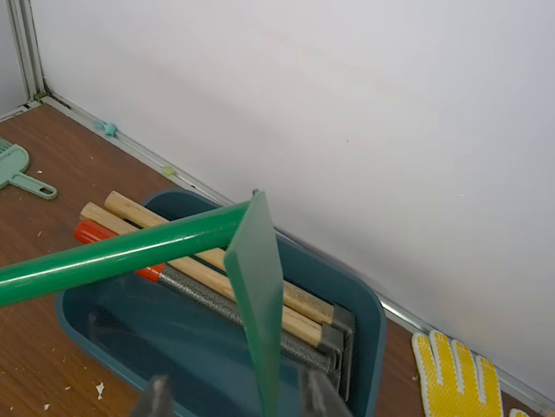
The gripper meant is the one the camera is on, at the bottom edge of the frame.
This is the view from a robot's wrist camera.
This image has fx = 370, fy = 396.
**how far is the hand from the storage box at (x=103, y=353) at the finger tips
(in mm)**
338

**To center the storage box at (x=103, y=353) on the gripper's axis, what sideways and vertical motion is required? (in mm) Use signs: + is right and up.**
[-136, -228]

